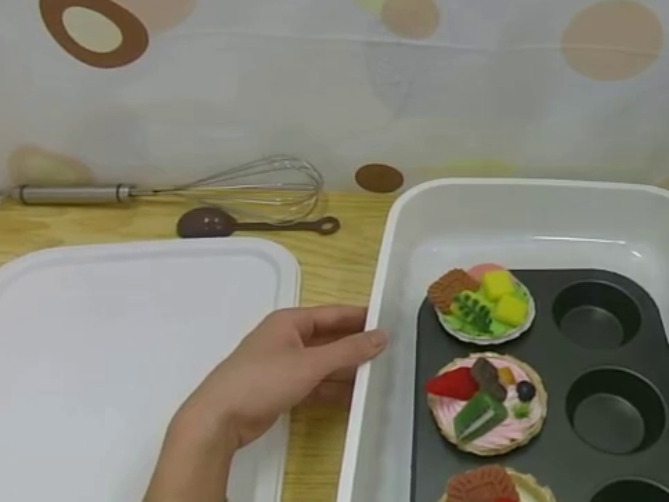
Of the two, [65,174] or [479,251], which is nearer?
[479,251]

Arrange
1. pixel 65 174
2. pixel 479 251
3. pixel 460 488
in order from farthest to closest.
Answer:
pixel 65 174 → pixel 479 251 → pixel 460 488

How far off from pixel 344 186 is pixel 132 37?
214mm

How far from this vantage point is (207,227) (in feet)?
2.080

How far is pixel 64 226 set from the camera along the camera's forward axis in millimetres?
662

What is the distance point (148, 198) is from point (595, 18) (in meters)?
0.421

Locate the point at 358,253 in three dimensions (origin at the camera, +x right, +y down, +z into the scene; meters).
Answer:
(0.022, 0.002, 0.598)

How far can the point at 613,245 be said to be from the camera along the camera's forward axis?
530 millimetres

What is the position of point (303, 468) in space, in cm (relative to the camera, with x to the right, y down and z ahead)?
(-1.7, 15.6, 47.5)

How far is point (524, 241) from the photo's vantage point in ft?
1.829

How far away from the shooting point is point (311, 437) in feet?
1.613

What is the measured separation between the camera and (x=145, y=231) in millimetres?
653

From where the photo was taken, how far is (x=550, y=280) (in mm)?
519

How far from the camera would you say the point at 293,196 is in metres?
0.614

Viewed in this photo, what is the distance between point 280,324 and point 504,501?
175 millimetres

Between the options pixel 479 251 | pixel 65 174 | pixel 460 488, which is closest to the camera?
pixel 460 488

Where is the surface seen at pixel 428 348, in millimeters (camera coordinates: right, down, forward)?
(67, 76, 488)

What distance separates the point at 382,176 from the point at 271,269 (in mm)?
134

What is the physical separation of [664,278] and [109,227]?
0.478 meters

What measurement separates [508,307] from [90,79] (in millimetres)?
371

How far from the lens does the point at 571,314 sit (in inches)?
19.45
